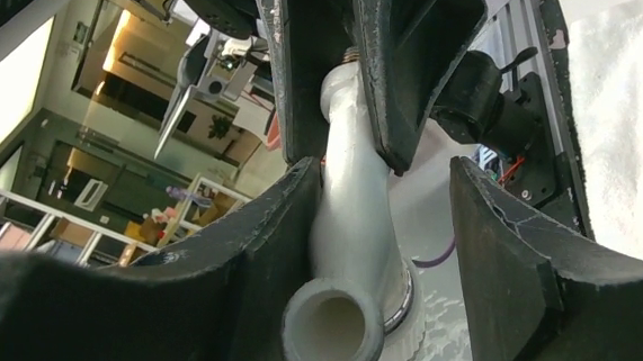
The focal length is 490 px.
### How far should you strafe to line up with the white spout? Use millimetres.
6mm to the left or so.

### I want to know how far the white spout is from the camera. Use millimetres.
Maybe 98mm.

